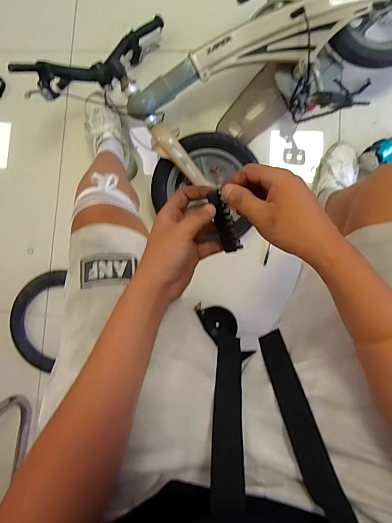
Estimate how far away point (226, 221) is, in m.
0.411
